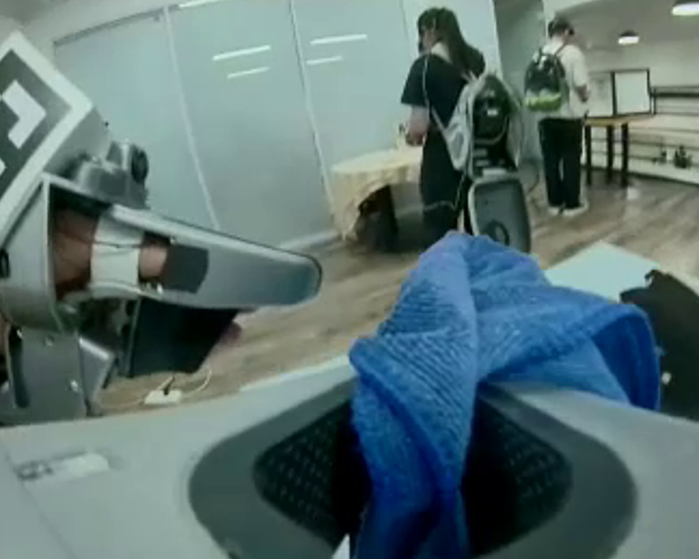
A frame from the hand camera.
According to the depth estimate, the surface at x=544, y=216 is 2.47 m from the camera.
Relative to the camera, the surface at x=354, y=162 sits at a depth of 2.48 m.
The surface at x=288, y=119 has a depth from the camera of 2.72 m.
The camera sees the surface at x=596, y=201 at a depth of 2.41 m.
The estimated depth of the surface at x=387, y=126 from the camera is 2.93 m.
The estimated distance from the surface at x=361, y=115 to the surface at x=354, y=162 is 0.72 m.
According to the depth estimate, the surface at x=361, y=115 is 2.83 m from the camera.
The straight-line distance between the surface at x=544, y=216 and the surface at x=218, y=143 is 2.96 m.
